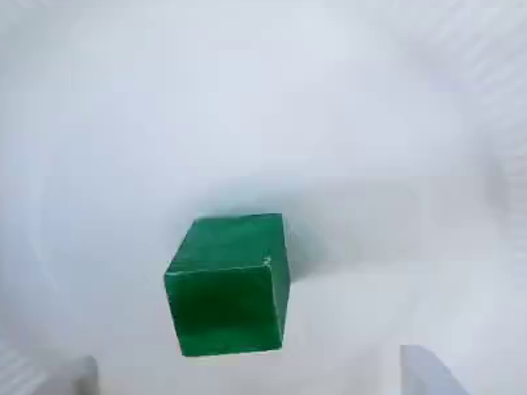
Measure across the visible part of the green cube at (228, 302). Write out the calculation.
Real size ≈ 3.3 cm
Endpoints: (222, 216), (232, 354)
Apparent size = √((232 − 222)² + (354 − 216)²) = 138 px
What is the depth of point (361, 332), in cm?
13.5
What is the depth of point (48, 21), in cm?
9.8
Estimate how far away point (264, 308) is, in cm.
9.6
